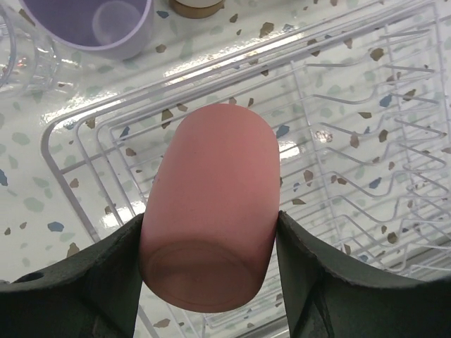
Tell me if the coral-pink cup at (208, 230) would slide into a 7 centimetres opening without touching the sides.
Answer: yes
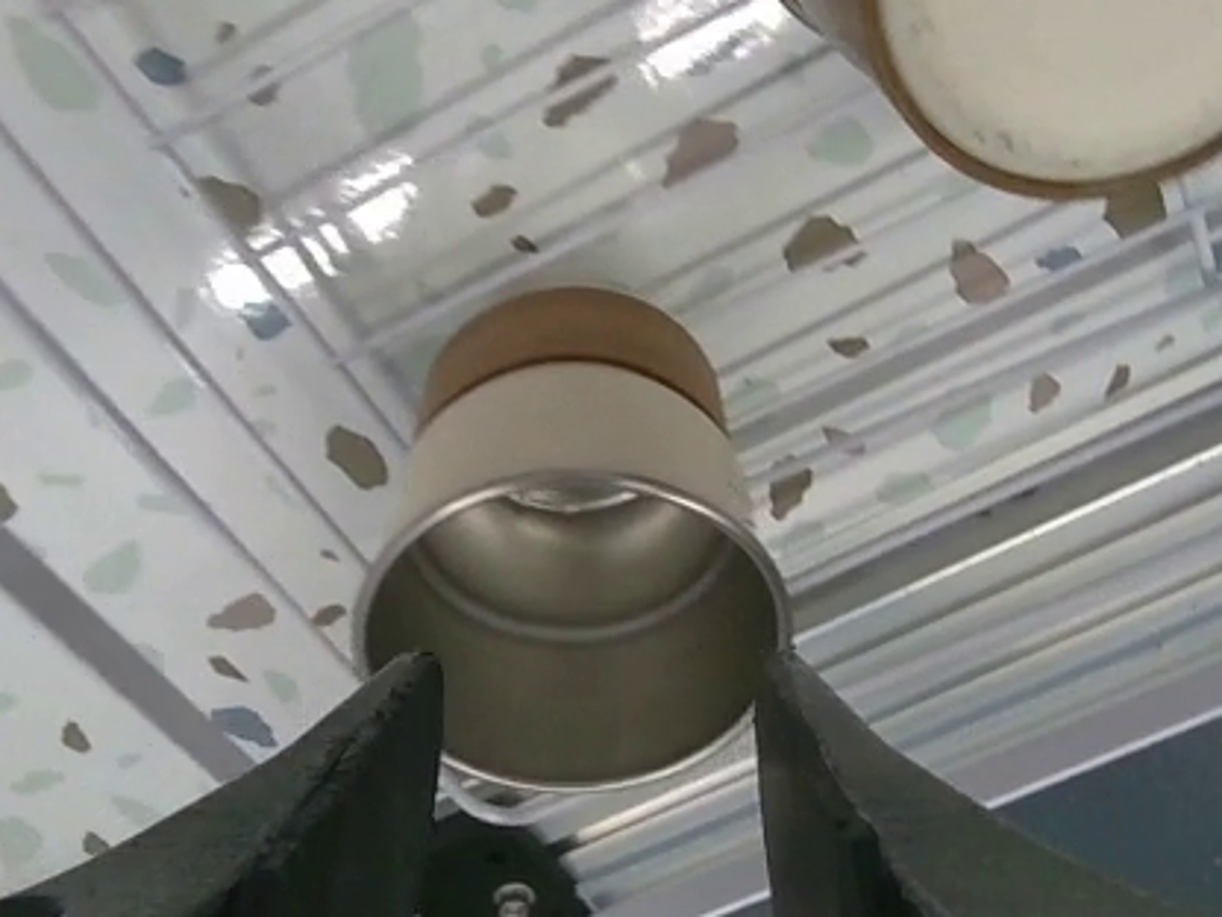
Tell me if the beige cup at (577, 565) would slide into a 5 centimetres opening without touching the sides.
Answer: no
